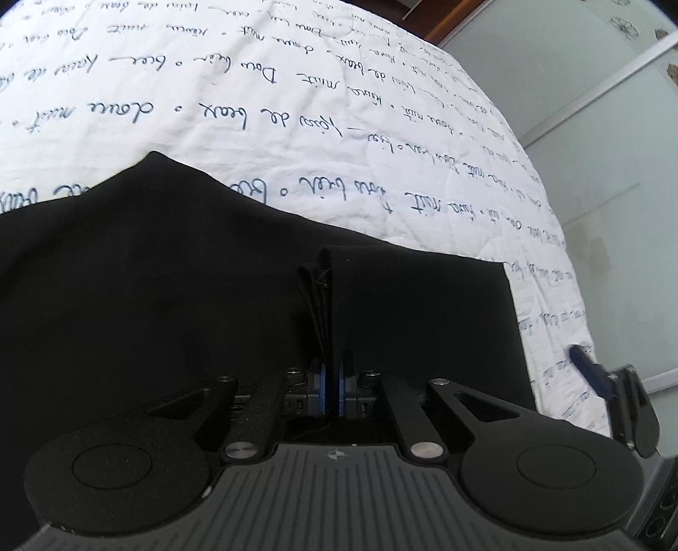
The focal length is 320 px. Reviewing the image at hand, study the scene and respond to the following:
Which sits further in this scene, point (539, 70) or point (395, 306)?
point (539, 70)

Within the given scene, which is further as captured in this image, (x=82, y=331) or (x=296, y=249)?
(x=296, y=249)

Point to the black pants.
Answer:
(178,297)

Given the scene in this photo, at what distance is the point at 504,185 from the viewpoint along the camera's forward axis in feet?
1.262

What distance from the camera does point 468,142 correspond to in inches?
14.55

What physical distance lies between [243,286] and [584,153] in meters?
0.922

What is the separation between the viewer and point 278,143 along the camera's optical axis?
0.657 ft

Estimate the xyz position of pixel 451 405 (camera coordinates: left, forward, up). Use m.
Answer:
(-0.032, 0.079, -0.034)

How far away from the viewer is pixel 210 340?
137 millimetres

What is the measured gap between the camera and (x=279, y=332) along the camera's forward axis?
0.508 feet

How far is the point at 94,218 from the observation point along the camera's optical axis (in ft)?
0.364

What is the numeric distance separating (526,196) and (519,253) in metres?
0.159

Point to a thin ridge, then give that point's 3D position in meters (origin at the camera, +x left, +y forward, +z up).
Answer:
(320,297), at (0.007, 0.152, -0.006)

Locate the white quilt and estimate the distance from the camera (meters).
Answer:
(297, 106), 0.223 meters

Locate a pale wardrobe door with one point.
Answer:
(593,127)

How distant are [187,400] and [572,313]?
515mm

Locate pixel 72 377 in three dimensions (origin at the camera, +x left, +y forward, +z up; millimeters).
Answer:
(114, 96, -40)

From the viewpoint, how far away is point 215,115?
181mm

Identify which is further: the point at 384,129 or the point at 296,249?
the point at 384,129

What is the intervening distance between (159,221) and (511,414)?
0.518 feet

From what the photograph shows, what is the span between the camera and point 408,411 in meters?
0.079
